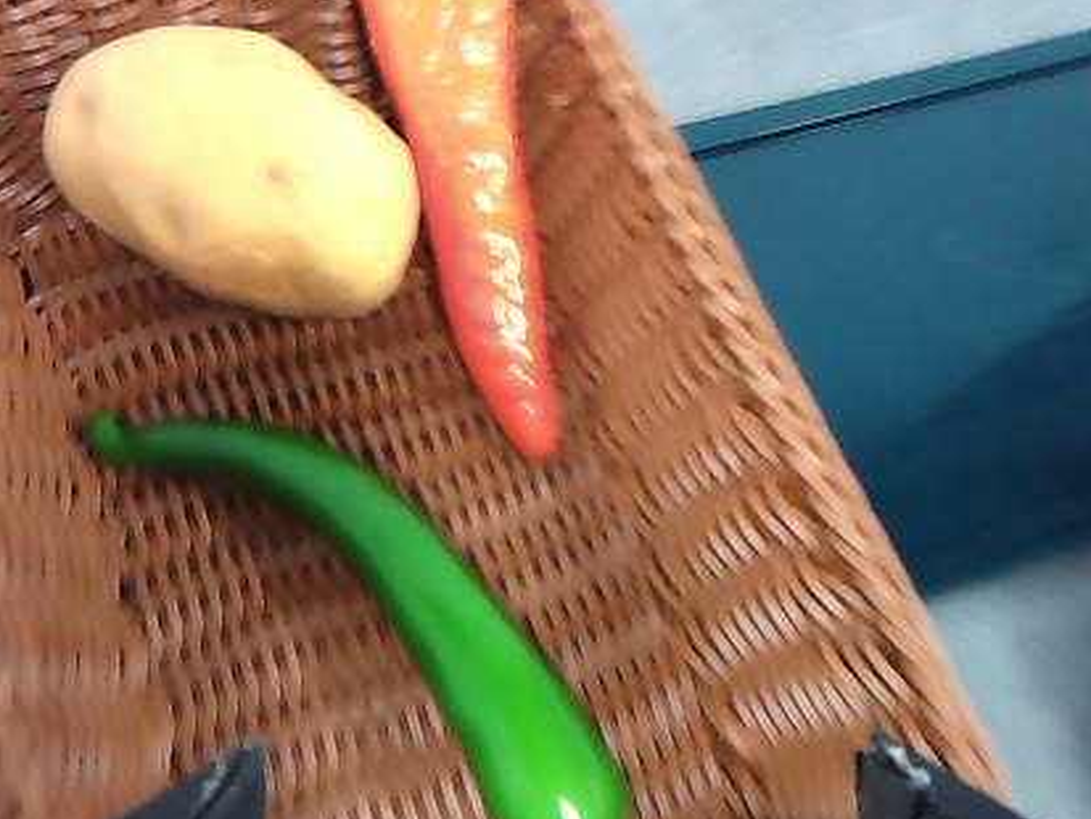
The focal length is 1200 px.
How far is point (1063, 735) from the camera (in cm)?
32.8
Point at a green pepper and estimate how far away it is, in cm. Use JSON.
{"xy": [418, 603], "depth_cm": 27.7}
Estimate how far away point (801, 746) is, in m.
0.287
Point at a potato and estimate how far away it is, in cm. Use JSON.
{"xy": [231, 165], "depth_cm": 28.6}
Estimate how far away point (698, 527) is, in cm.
30.3
